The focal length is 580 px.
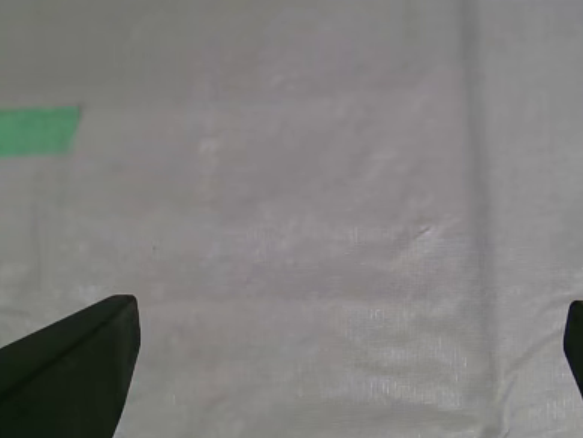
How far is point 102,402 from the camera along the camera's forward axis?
0.09 m

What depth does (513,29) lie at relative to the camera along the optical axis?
23.7cm

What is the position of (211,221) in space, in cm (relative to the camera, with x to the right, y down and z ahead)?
(-3.3, 0.1, 24.2)

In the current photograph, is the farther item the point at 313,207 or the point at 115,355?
the point at 313,207

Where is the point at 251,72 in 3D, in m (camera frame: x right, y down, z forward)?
(-0.016, -0.061, 0.239)

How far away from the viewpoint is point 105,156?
0.24m

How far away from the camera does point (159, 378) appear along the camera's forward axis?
0.24 meters

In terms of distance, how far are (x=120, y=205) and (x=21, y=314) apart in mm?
62

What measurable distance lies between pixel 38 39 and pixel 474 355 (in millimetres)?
225

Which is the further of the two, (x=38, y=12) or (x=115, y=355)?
(x=38, y=12)

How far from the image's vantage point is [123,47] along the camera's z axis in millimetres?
238

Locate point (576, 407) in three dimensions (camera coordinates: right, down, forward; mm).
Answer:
(123, 81, 245)

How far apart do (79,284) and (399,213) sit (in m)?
0.14

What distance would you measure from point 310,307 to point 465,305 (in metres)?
0.07

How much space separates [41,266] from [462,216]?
0.18 meters

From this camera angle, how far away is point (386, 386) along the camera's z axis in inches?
9.64

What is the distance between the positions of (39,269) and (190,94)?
0.10 meters

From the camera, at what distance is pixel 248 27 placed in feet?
0.78

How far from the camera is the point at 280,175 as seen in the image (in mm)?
241

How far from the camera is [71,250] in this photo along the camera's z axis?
242 millimetres
